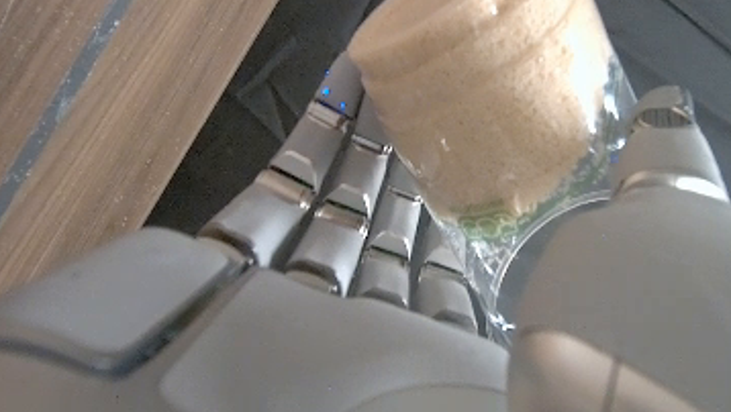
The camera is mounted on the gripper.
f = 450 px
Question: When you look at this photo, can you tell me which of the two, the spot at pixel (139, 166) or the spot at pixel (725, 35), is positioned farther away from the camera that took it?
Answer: the spot at pixel (725, 35)

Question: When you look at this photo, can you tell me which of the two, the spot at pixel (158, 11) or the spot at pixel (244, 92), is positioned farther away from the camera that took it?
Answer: the spot at pixel (244, 92)

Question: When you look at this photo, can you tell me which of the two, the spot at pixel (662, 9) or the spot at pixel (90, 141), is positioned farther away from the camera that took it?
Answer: the spot at pixel (662, 9)

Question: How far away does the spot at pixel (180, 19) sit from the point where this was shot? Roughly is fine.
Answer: approx. 36 cm

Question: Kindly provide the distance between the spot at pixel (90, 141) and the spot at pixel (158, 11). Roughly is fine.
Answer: approx. 10 cm

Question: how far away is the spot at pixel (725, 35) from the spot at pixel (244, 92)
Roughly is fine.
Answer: approx. 65 cm

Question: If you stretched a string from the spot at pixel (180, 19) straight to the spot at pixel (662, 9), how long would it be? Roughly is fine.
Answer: approx. 59 cm

